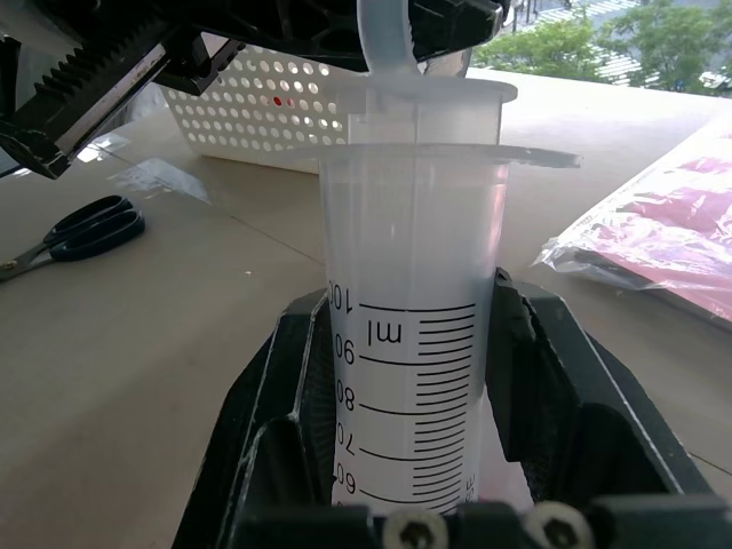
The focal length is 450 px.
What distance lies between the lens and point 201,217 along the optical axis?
1.207 ft

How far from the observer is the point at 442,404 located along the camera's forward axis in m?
0.082

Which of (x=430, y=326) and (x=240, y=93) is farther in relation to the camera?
(x=240, y=93)

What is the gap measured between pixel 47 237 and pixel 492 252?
1.287ft

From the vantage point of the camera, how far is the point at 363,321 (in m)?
0.080

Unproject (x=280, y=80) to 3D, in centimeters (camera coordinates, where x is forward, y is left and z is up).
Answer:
(34.6, 6.1, 14.9)

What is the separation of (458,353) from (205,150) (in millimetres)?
423

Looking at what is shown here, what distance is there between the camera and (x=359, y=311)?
0.079 m

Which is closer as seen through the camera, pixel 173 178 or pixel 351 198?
pixel 351 198

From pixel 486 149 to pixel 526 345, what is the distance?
0.105ft

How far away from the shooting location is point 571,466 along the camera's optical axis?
61 mm

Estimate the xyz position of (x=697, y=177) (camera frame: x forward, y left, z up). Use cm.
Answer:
(28.6, -21.6, 6.2)

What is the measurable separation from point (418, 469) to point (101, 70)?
0.112 metres

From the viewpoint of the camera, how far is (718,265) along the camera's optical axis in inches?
8.83

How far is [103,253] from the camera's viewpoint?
35.2 cm

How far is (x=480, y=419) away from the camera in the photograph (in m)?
0.092

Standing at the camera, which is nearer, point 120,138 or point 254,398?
point 254,398

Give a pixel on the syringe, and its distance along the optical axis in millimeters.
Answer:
(416, 299), 76 millimeters

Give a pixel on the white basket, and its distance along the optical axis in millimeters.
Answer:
[263, 119], 382 millimeters
